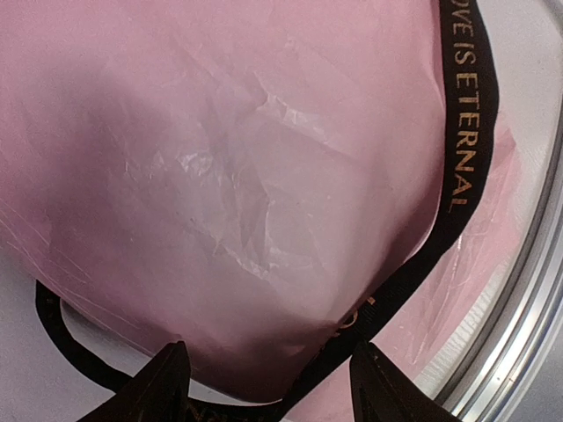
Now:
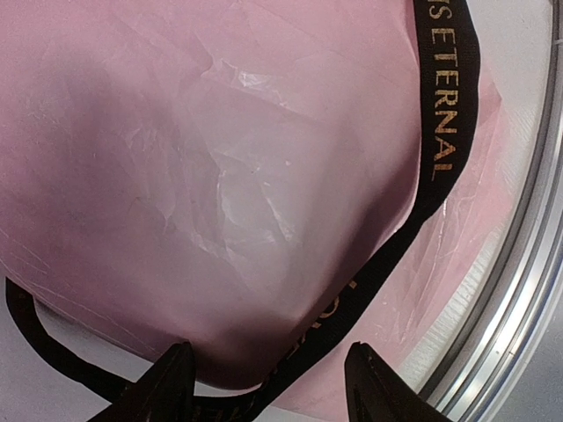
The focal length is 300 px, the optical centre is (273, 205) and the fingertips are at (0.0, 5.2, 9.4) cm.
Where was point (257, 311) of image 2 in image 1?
[289, 330]
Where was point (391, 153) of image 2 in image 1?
[415, 190]
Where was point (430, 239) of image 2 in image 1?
[445, 270]
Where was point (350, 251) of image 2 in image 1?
[375, 278]
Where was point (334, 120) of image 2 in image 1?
[370, 159]
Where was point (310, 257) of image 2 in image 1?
[342, 282]
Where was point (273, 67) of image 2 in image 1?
[319, 107]
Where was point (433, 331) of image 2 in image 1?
[440, 356]
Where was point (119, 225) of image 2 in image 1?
[169, 244]
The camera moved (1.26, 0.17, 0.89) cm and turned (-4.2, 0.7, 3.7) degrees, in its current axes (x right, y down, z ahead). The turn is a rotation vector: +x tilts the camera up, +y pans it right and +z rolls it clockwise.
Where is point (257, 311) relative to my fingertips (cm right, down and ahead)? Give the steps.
In image 1: (289, 330)
Lens distortion: small
With the camera's turn undone = (289, 330) rotated by (4.2, -0.7, -3.7) degrees = (292, 304)
Disparity in x = 292 - 257 = 35 px
Pixels from centre = 292 - 273 = 19 px
Depth = (focal length · move right - pixels from centre · move ahead) / disparity = (300 · 1.26 - 19 · 0.89) / 35 = (378 - 16.91) / 35 = 361.09 / 35 = 10.3 cm
Right of the camera ≈ -0.6 cm
Down from the camera ≈ 3.8 cm
Offset = (right, down, depth) - fingertips = (-0.6, 3.8, 10.3) - (0.0, 5.2, 9.4) = (-0.6, -1.4, 0.9) cm
Is that point where the fingertips would close? maybe
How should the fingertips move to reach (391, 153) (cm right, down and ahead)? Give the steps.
In image 1: (415, 190)
Lens distortion: too large to triangulate
Depth by eye ≈ 10.5 cm
Right of the camera ≈ 4.4 cm
Down from the camera ≈ -1.9 cm
Offset = (right, down, depth) - fingertips = (4.4, -1.9, 10.5) - (0.0, 5.2, 9.4) = (4.4, -7.1, 1.1) cm
Is that point where the fingertips would close? no
